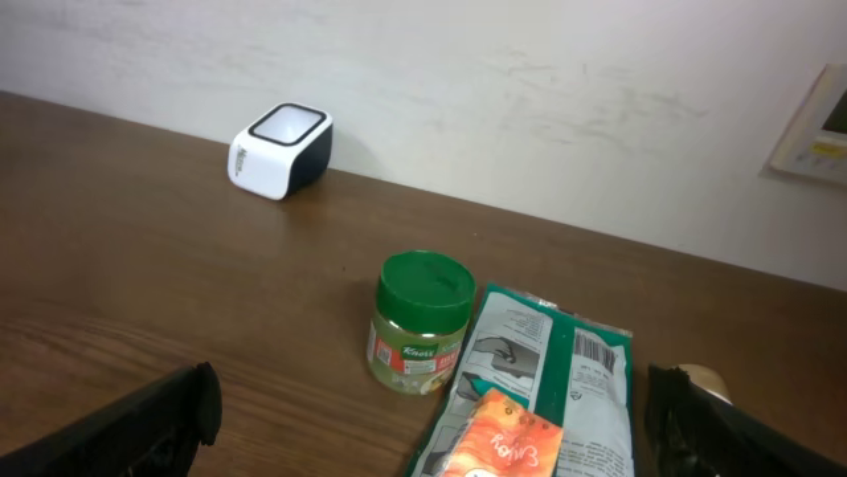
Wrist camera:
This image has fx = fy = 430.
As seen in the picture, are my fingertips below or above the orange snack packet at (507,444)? The fingertips appear above the orange snack packet at (507,444) in the picture.
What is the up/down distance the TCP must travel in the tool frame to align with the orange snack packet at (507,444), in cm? About 13.2 cm down.
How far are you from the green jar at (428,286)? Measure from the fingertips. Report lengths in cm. Around 18.1 cm to the green jar at (428,286).
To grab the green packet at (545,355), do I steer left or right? Pretty sure it's right.
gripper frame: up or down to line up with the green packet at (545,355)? It's down in the gripper's frame.
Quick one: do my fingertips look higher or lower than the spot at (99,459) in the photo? The fingertips are higher in the photo.
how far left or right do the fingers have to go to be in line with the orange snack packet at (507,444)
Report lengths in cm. Probably 4.8 cm right.
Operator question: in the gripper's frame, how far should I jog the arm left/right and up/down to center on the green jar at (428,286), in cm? Move 0.4 cm right and 7.2 cm down.
